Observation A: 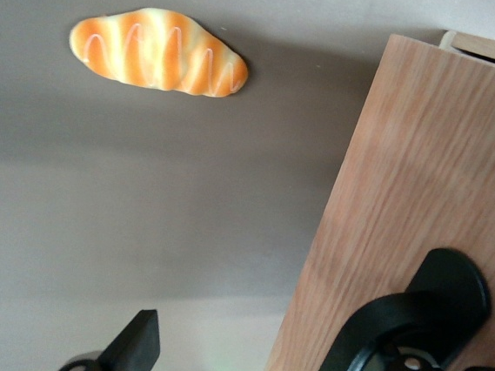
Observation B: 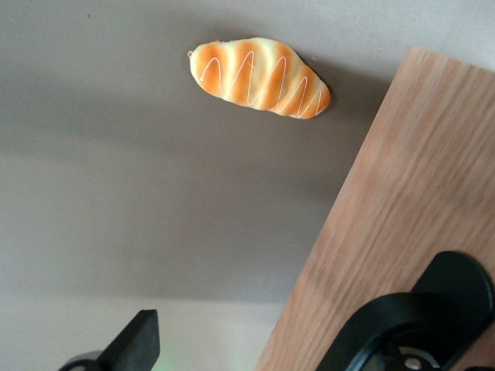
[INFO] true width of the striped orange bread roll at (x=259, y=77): 6.1 cm
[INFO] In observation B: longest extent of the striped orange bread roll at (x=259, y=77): 13.2 cm
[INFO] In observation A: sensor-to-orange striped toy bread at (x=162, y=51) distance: 25.6 cm
